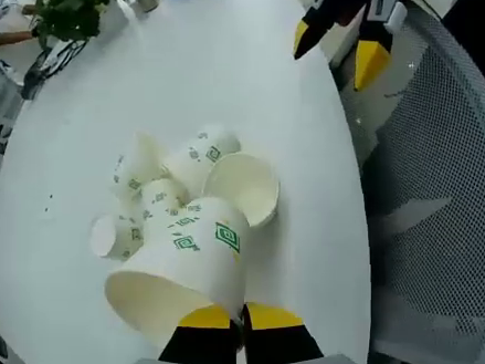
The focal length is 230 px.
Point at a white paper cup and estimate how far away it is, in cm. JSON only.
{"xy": [242, 179], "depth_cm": 22.7}
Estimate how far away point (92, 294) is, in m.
0.322
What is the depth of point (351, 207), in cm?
25.9
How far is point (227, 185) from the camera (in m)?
0.226
